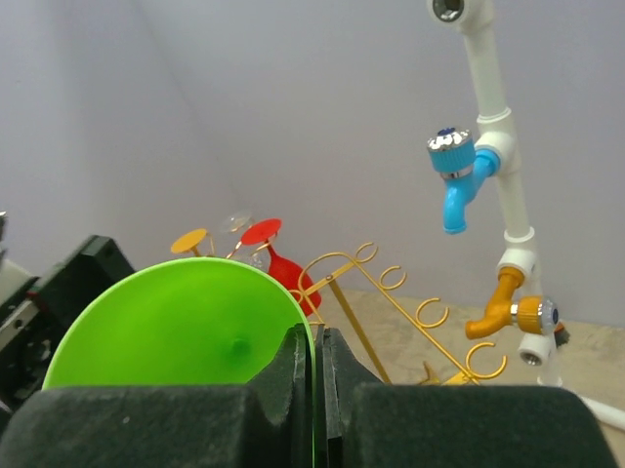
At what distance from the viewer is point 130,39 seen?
87.9 cm

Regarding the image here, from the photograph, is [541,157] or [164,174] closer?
[541,157]

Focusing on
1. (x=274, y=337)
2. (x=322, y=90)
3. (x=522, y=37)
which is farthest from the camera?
(x=322, y=90)

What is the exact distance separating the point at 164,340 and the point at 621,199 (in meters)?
0.647

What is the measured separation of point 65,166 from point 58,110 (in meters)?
0.101

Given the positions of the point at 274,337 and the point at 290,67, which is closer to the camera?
the point at 274,337

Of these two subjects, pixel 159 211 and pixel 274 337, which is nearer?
pixel 274 337

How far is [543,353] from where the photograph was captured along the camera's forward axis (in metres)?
0.538

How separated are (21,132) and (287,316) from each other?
2.653 ft

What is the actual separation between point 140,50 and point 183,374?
91.2 cm

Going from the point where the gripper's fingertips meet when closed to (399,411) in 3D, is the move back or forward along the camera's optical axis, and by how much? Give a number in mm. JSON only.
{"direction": "back", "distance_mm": 116}

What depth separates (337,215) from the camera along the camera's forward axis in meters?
0.929

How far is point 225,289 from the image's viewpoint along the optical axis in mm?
151

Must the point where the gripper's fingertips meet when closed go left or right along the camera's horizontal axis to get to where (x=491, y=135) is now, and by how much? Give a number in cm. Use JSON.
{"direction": "right", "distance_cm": 17.5}

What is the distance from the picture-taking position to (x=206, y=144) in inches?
40.30

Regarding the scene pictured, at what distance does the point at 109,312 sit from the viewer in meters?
0.137

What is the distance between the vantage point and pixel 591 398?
61.5 centimetres

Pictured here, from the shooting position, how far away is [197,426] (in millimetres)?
32

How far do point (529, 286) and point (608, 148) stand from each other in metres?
0.231

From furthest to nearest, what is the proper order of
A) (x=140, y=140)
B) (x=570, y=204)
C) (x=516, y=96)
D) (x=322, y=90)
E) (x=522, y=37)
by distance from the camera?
(x=140, y=140)
(x=322, y=90)
(x=570, y=204)
(x=516, y=96)
(x=522, y=37)

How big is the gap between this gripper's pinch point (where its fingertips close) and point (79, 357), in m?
0.076

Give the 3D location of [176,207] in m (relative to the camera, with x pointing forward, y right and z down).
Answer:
(0.969, -0.309, -0.061)

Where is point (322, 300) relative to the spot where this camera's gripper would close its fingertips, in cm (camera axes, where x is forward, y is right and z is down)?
(91.4, 2.4, 13.9)

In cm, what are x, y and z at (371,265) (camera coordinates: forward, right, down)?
(95.6, 13.4, 7.2)

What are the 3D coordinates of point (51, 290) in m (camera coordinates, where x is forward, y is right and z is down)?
(0.261, -0.160, 0.034)

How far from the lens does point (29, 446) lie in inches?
1.21

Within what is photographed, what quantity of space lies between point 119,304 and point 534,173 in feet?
2.092
